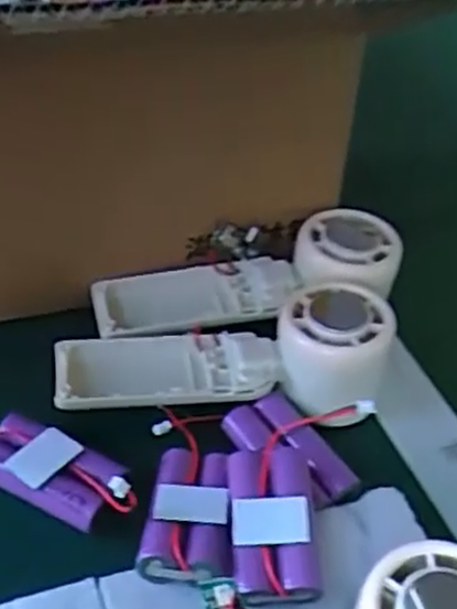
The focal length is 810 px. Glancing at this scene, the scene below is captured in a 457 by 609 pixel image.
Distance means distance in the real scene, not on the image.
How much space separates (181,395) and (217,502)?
0.06 metres

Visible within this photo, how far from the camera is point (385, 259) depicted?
1.432 feet

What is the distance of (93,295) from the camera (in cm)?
44.7

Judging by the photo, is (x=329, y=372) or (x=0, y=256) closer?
(x=329, y=372)

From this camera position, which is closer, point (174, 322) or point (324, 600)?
point (324, 600)

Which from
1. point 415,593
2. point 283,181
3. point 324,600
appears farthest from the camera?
point 283,181

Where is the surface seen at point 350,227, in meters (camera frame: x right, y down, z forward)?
(0.066, -0.042, 0.443)

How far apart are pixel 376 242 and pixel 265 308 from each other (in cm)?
6.8

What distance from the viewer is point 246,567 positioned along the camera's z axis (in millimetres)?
329

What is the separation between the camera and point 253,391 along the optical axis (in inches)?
15.47

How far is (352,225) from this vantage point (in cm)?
44.5

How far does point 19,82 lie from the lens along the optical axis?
431 millimetres

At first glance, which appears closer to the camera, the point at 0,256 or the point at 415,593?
the point at 415,593

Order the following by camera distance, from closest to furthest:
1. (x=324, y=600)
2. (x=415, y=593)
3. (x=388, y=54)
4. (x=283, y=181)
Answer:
1. (x=415, y=593)
2. (x=324, y=600)
3. (x=283, y=181)
4. (x=388, y=54)

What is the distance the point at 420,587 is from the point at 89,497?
149 mm

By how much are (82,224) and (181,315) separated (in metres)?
0.18

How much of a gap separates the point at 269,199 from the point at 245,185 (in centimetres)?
2.5

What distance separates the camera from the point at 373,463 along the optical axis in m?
0.42

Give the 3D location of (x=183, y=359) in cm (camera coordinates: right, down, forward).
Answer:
(-2.3, 2.9, 42.0)

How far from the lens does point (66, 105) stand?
0.44m

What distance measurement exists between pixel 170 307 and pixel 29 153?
6.05 inches

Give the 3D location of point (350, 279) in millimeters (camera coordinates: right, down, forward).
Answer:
(63, -13, 420)

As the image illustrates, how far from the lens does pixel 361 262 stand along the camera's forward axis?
0.43 metres
